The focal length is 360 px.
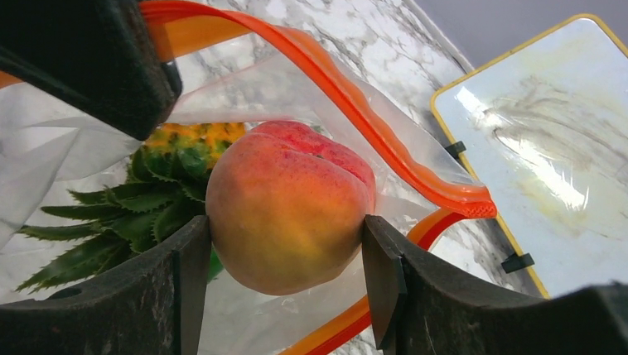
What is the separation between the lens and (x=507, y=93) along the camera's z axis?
1.452ft

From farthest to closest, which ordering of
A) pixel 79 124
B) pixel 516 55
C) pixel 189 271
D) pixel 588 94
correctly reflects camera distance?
pixel 516 55, pixel 588 94, pixel 79 124, pixel 189 271

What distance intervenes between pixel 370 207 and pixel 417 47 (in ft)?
1.64

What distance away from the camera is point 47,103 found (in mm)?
315

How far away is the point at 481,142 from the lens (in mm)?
440

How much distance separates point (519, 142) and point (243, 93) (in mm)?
326

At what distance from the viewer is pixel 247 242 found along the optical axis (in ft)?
0.42

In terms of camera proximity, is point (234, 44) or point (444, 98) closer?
point (234, 44)

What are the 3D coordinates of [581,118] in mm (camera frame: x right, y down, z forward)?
(302, -66, 408)

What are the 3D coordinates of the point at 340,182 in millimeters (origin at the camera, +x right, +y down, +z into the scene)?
(10, 2, 133)

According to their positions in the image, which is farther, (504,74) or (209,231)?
(504,74)

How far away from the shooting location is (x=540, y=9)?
512mm

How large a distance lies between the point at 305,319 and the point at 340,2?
0.47m

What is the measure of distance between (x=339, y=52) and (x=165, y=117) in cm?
44.9

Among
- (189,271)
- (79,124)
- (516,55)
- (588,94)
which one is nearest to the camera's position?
(189,271)

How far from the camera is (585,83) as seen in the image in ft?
1.36

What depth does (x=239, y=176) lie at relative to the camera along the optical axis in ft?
0.42

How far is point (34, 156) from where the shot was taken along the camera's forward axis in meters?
0.29

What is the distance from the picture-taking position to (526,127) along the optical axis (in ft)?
1.40

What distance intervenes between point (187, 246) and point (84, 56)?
5.9 centimetres

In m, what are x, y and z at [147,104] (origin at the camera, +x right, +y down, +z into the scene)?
(-0.036, -0.016, 0.076)

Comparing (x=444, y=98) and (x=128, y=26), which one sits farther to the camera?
(x=444, y=98)

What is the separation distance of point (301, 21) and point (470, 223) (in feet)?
1.14
